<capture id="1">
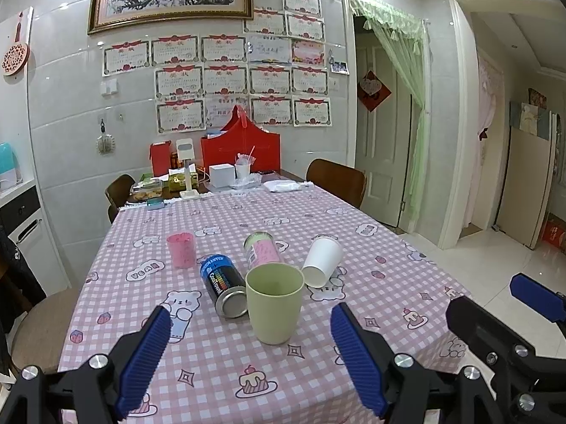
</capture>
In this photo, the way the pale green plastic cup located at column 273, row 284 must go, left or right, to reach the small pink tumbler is left.
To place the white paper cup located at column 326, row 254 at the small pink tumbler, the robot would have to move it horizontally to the left in the image.
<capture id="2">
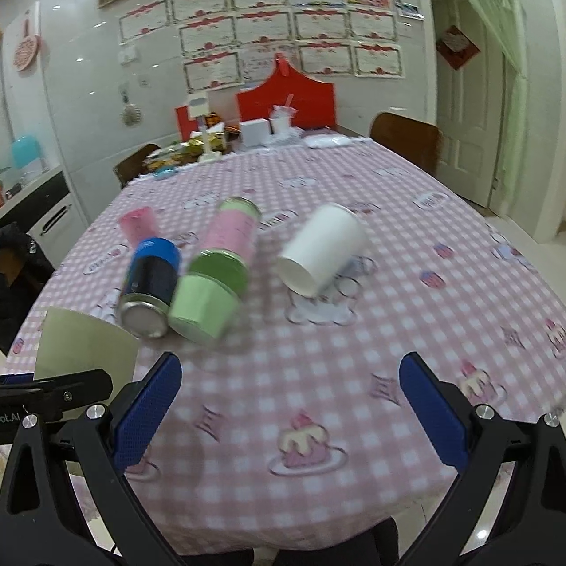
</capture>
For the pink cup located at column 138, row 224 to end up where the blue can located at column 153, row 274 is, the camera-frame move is 9.1 centimeters right, 7.8 centimeters down and 11.2 centimeters back.
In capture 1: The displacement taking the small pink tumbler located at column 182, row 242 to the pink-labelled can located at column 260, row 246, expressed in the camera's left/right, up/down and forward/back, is 16.0 centimeters right, 0.7 centimeters down and 2.4 centimeters back.
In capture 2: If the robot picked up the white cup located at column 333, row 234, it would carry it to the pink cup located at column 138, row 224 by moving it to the left in the frame.
